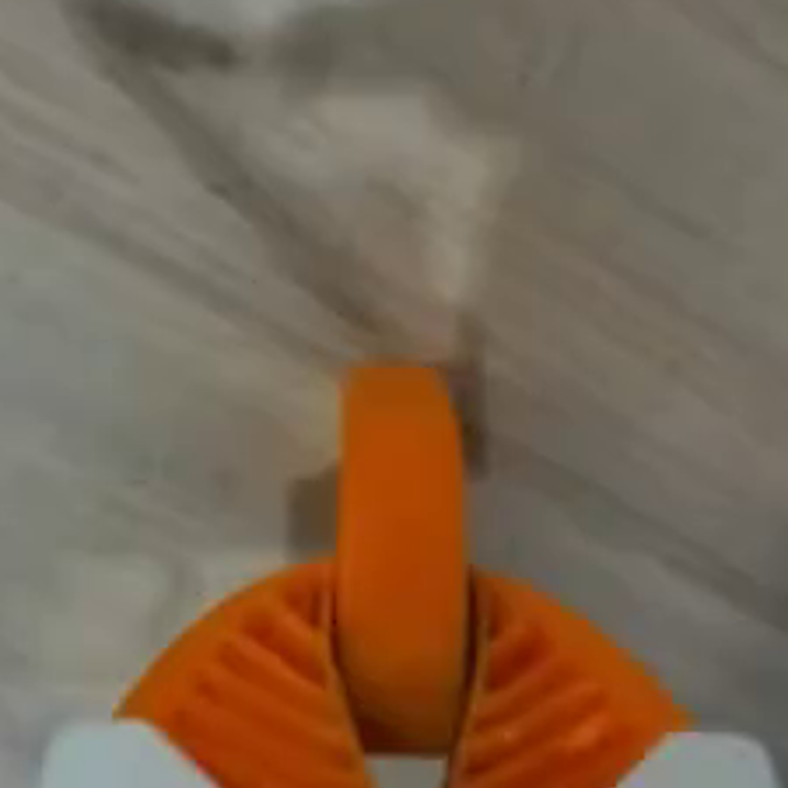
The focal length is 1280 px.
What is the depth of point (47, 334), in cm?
25.3
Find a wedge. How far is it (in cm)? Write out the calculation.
Position in the image: (404, 551)
Edge pixels: (334, 558), (467, 558)
Apparent size = 467 - 334 = 133 px
True size: about 1.9 cm
Distance = focal length * true size / apparent size = 1280 * 1.9 / 133 = 18.3 cm
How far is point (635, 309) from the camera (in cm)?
24.9
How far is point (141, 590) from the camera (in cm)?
27.1
